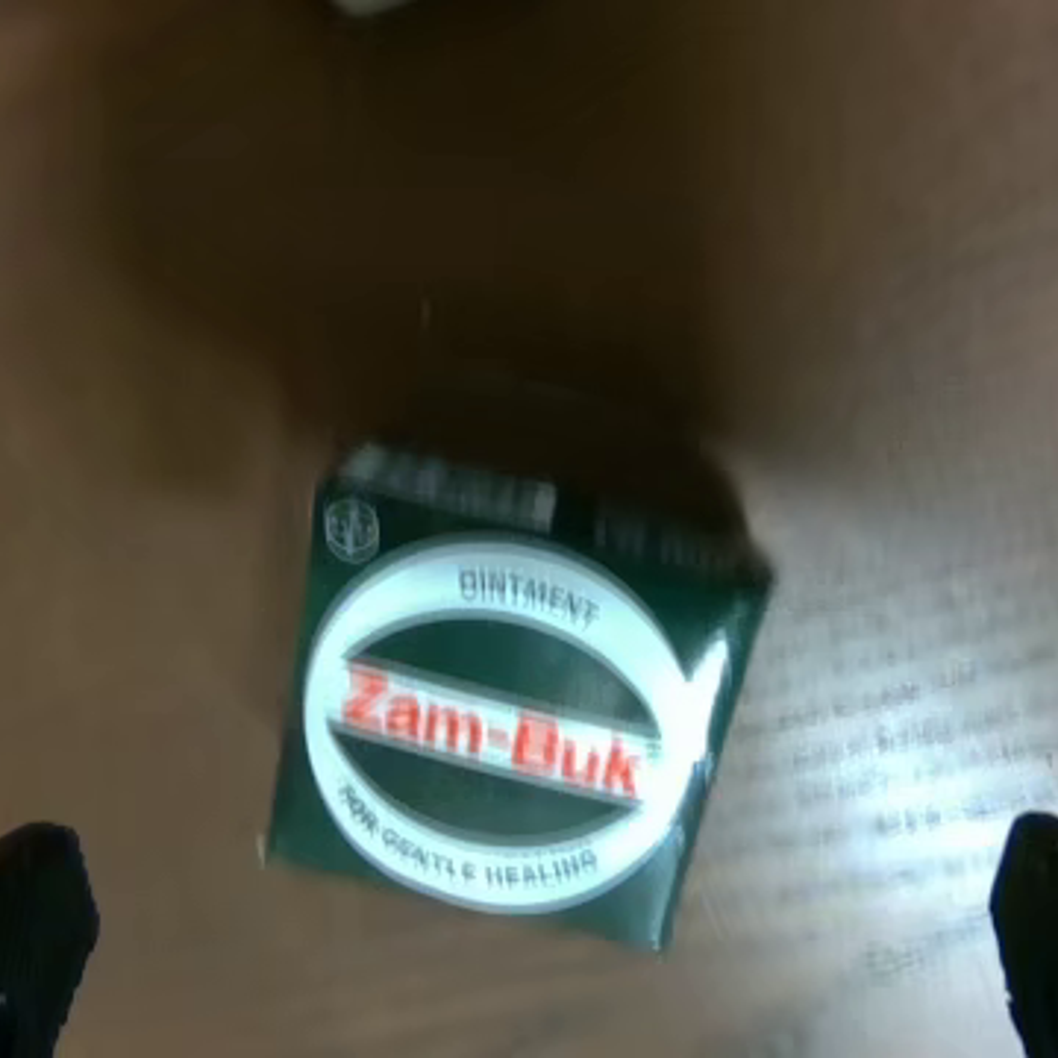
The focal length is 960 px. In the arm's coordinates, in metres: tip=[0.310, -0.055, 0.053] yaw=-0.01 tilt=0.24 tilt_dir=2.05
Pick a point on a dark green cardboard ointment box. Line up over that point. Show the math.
Dark green cardboard ointment box: pixel (533, 618)
Going straight down, the gripper lands at: (543, 708)
Gap right in the picture ≈ -0.001 m
Gap up in the picture ≈ 0.013 m
Picture right, in the arm's axes = (cos(yaw), sin(yaw)) = (cos(-0.01), sin(-0.01)) = (1.000, -0.010)
Picture up, in the arm's axes = (-sin(yaw), cos(yaw)) = (0.010, 1.000)
Move = gap right × picture right + gap up × picture up = -0.001 × (1.000, -0.010) + 0.013 × (0.010, 1.000) = (-0.001, 0.013) m
Target = tip + move = (0.310, -0.055) + (-0.001, 0.013) = (0.309, -0.042) m
Distance to move = √((-0.001)² + 0.013²) = 0.013 m
Lined up before moving (within 0.02 m)? 0.013 < 0.02, so yes
